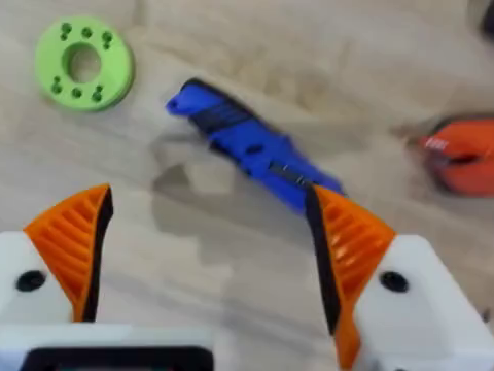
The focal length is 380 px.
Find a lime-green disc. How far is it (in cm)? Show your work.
Position in the image: (78, 31)
Opposite edges: (35, 63), (132, 63)
Size in the image = 132 - 35 = 97 px
Actual size ≈ 9.0 cm
Depth = focal length * actual size / size in the image = 380 * 9.0 / 97 = 35.3 cm
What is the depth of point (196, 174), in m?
0.383
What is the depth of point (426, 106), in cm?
38.2
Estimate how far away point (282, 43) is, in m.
0.374
